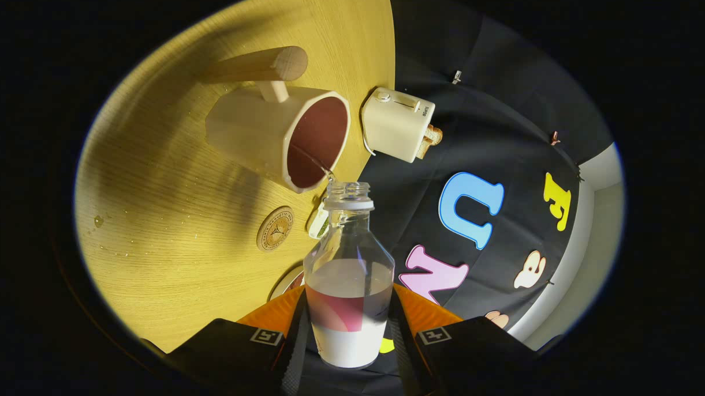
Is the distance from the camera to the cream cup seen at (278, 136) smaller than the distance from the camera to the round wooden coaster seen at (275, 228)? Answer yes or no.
yes
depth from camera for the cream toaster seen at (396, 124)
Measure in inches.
15.4
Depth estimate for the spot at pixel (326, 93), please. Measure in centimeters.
8.9
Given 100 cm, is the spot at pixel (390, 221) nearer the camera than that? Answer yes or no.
yes
